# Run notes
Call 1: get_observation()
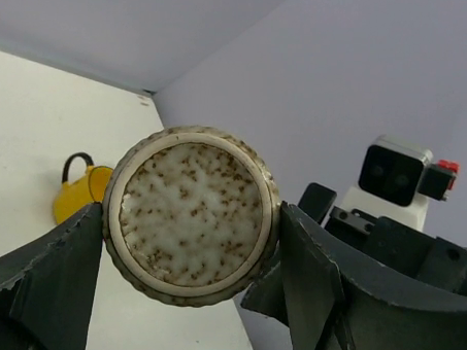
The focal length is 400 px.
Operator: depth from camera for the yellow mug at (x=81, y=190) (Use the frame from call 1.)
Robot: 546 mm
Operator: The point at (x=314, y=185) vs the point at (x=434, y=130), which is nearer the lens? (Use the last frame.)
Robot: the point at (x=314, y=185)
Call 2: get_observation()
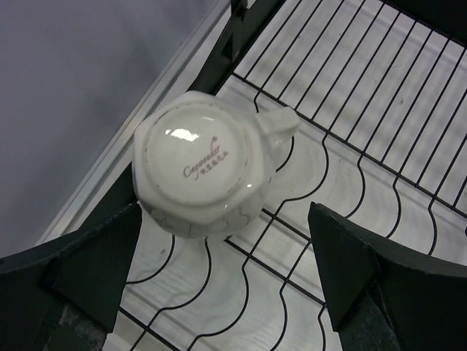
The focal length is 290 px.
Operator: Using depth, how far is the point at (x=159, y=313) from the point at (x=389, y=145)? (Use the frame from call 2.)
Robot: 250 mm
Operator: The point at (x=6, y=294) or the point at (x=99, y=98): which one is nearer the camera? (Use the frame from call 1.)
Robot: the point at (x=6, y=294)
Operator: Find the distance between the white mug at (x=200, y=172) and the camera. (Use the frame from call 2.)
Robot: 124 mm
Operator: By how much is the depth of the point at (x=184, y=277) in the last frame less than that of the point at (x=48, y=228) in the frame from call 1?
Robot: 318 mm
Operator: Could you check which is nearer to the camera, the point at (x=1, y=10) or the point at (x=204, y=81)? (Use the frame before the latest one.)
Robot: the point at (x=1, y=10)
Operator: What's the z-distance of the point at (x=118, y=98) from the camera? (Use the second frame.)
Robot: 283 mm
